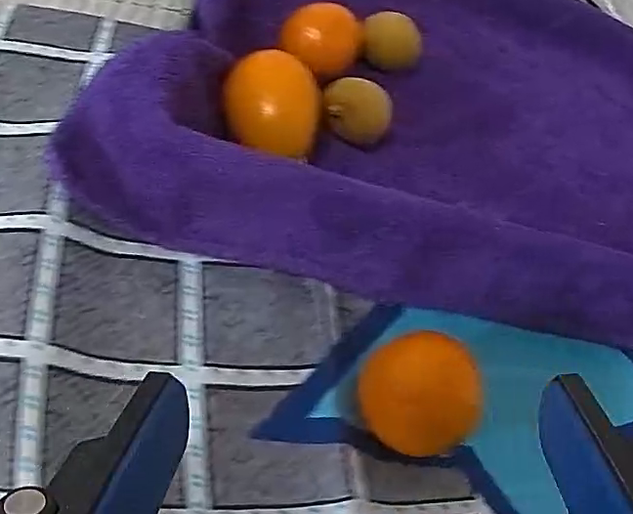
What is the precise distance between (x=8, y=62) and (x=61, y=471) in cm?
16.6

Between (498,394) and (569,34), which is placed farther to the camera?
(569,34)

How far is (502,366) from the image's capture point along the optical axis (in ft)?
0.615

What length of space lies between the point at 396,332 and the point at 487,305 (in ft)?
0.105

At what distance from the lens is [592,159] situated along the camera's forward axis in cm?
26.7

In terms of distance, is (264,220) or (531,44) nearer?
(264,220)

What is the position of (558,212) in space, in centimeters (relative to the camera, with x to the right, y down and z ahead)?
(10.0, -1.8, 23.5)

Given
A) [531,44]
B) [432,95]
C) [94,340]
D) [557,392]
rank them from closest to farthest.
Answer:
[557,392], [94,340], [432,95], [531,44]

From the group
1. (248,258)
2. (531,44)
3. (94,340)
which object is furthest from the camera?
(531,44)

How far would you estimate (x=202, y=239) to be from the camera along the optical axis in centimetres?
17.2

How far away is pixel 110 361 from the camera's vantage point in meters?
0.151

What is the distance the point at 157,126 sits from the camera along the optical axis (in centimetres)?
15.2

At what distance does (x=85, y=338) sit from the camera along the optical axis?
151 millimetres

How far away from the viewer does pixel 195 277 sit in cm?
17.3

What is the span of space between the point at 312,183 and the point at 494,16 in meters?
0.215

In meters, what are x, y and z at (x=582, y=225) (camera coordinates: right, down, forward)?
(0.112, -0.013, 0.236)

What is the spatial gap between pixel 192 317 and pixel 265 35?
0.133 metres

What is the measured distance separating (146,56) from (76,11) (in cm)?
8.9

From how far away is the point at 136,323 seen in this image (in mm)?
159

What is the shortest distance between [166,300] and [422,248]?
7.4 cm

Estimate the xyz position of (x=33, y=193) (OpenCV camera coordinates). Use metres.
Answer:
(-0.084, -0.018, 0.164)

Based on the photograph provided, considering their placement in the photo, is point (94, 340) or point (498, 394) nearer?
point (94, 340)

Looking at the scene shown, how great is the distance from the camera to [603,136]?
284 millimetres
